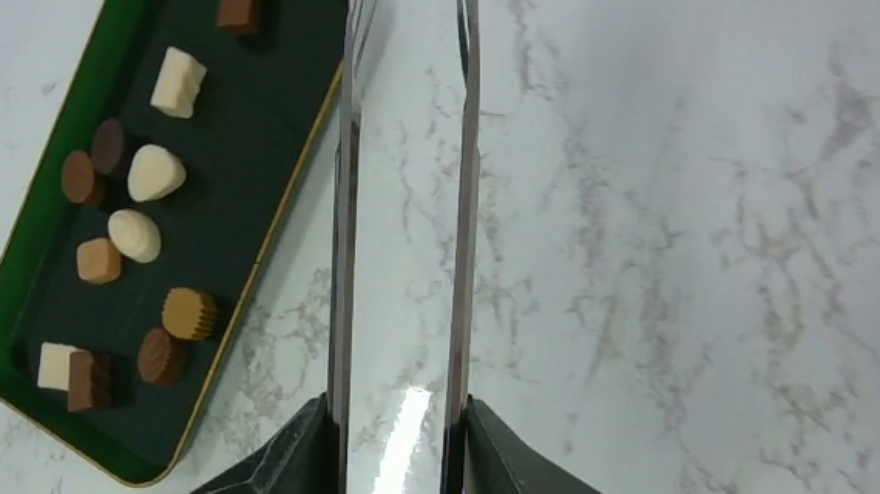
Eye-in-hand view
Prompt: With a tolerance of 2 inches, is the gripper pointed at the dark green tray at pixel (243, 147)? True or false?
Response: False.

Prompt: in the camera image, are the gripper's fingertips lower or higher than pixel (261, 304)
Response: Lower.

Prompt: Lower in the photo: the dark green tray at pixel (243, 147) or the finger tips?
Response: The finger tips.

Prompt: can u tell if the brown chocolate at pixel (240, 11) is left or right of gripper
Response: Left.

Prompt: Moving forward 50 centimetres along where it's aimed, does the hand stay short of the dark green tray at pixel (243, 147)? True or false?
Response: False.

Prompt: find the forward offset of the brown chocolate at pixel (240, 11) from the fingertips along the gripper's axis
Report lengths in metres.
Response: ~0.288 metres.

